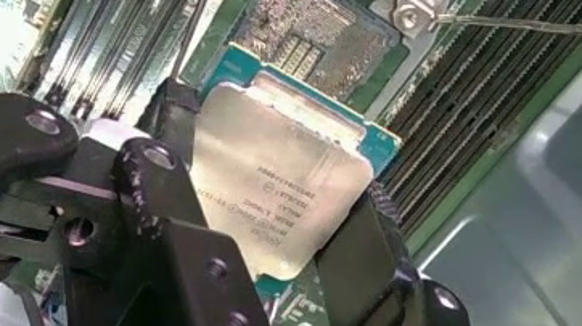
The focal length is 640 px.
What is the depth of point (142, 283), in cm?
9.1
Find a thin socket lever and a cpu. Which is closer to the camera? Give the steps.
Thin socket lever: pixel (518, 24), depth ≈ 22.0 cm
Cpu: pixel (285, 180), depth ≈ 14.7 cm
Comparison: 14.7 < 22.0
Closer: cpu
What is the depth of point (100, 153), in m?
0.12
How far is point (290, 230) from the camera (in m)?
0.15
